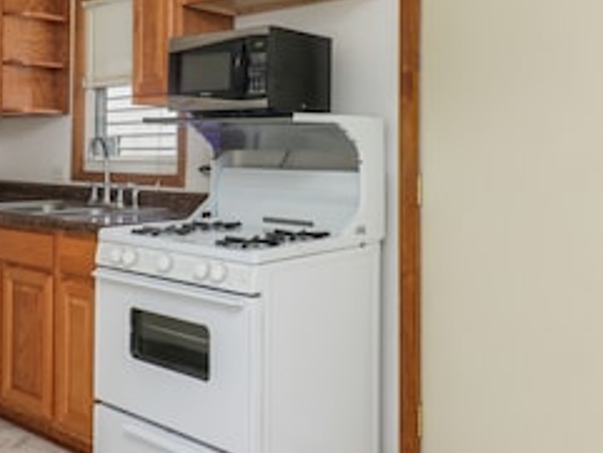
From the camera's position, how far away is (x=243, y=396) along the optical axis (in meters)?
2.24

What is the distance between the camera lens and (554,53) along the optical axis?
2308 mm

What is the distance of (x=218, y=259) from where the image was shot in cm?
227

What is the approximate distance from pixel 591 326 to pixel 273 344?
0.95m

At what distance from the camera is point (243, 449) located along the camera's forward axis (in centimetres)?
225

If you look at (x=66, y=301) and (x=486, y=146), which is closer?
(x=486, y=146)

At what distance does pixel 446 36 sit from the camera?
2.55 metres

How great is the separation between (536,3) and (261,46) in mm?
912

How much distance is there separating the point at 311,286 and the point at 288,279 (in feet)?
0.39

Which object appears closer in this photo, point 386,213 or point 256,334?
point 256,334

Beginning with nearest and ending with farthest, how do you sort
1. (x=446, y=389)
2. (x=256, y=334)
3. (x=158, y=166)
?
(x=256, y=334) → (x=446, y=389) → (x=158, y=166)

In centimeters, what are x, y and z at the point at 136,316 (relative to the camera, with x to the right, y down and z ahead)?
(-56, 30, 255)

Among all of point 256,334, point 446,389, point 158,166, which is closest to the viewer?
point 256,334

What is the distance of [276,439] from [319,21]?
5.12 feet

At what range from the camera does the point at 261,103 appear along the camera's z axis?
2572 millimetres

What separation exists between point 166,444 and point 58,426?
33.0 inches

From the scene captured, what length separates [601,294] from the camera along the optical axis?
227 centimetres

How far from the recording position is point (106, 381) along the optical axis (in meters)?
2.67

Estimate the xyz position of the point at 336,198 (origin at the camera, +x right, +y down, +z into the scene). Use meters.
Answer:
(0.12, -0.11, 2.72)

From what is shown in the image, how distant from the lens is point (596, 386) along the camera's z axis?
231 centimetres

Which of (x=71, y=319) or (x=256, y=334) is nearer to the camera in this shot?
(x=256, y=334)

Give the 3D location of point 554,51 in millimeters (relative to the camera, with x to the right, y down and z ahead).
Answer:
(782, -548, 2308)

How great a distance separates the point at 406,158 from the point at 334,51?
1.77 feet
